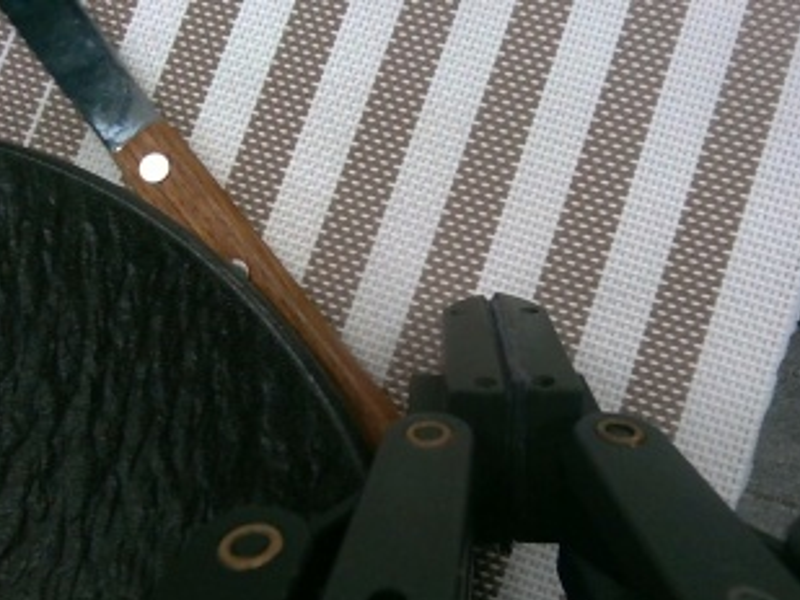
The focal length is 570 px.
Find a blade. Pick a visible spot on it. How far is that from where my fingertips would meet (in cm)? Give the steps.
Where the fingertips would meet: pixel (481, 342), depth ≈ 11.2 cm
Blade: pixel (58, 32), depth ≈ 11.5 cm
Forward = object depth − fingertip depth = 11.5 − 11.2 = 0.3 cm
Right of the fingertips ≈ -8.7 cm
Down from the fingertips ≈ -6.4 cm
Total distance = √(forward² + right² + down²) = √(0.3² + (-8.7)² + (-6.4)²) = 10.8 cm
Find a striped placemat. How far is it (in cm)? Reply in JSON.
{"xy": [573, 153], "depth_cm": 11.4}
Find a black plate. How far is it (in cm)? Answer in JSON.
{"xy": [115, 407], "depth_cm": 10.0}
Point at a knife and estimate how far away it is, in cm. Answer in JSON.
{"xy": [164, 174], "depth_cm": 11.0}
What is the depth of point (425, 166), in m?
0.115
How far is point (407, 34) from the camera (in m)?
0.118
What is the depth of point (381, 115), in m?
0.117
